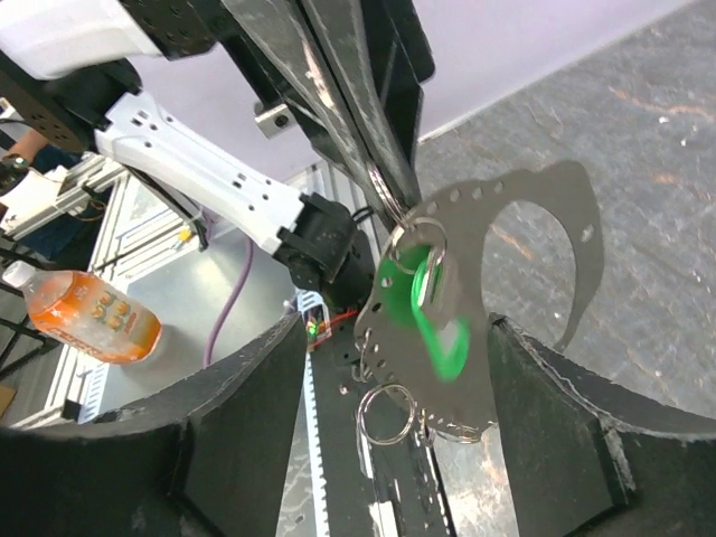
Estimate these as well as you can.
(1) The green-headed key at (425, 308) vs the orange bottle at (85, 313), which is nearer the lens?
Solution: I'd say the green-headed key.
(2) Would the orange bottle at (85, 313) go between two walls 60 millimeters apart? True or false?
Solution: False.
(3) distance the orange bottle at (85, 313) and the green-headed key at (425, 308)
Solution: My estimate is 62.7 centimeters.
